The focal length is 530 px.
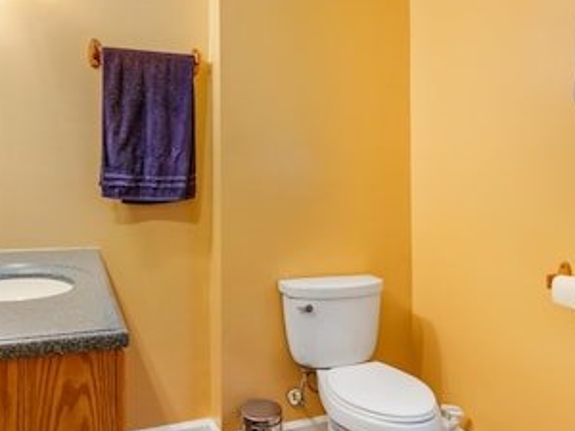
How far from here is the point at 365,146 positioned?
2.33 m

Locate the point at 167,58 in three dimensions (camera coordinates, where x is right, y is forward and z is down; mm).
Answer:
(-472, 2093, -636)

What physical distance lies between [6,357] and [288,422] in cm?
152

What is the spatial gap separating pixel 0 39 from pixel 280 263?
1.36 m

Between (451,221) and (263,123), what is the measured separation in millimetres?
876

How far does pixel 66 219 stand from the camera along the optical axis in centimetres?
209

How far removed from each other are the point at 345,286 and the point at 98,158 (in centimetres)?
110

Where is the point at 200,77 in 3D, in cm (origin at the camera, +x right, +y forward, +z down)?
(-36, 221, -59)

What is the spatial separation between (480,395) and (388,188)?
0.93m

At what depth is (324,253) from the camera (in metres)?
2.29

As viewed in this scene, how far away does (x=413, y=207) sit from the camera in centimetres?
240

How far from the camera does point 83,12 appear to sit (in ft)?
6.77

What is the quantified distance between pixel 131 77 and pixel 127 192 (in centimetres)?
45

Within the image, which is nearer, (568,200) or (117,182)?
(568,200)

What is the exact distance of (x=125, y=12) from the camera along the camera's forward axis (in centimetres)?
212

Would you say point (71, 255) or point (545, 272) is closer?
point (545, 272)

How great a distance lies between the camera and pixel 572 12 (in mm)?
1524

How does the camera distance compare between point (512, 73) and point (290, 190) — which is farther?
point (290, 190)

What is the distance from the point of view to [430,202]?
2280mm

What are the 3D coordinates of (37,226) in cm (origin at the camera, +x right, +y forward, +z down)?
(-93, 206, 3)

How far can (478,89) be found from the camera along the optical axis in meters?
1.94
